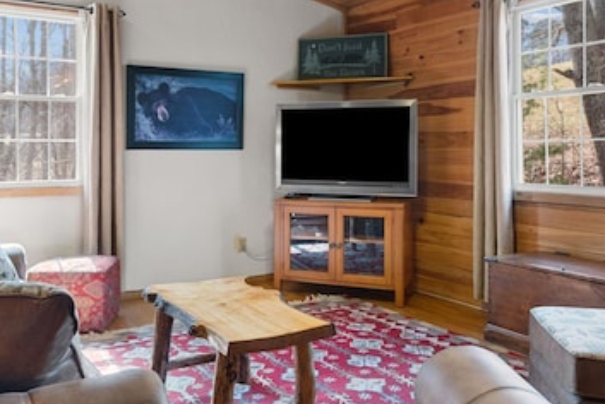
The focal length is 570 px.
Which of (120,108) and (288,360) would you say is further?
(120,108)

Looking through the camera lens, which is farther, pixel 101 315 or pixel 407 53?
pixel 407 53

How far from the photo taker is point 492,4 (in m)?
3.83

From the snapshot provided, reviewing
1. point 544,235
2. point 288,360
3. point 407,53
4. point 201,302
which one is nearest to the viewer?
point 201,302

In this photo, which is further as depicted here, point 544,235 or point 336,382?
point 544,235

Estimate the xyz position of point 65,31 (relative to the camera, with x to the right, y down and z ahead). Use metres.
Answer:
(-1.72, -1.24, 3.95)

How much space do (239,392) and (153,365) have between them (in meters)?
0.41

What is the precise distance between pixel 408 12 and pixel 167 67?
1.93 meters

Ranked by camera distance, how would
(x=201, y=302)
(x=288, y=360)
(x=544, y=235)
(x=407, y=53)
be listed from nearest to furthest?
1. (x=201, y=302)
2. (x=288, y=360)
3. (x=544, y=235)
4. (x=407, y=53)

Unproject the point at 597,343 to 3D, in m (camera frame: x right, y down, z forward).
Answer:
(1.01, 0.48, 2.14)

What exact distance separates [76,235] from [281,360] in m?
1.89

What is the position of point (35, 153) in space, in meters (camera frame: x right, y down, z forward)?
(-1.90, -0.35, 3.91)

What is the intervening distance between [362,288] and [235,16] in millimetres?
2397

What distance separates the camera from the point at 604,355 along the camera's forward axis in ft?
6.79

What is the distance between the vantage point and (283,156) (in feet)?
15.0

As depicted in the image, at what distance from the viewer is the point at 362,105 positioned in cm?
434

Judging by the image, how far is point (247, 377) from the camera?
9.05 ft

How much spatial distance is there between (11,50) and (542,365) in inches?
145

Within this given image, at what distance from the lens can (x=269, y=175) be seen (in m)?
4.86

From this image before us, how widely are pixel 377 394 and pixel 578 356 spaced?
937 mm

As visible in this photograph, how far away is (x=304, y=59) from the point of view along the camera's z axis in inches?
191

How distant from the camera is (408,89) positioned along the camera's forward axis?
15.0ft

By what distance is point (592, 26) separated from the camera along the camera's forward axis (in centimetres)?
360
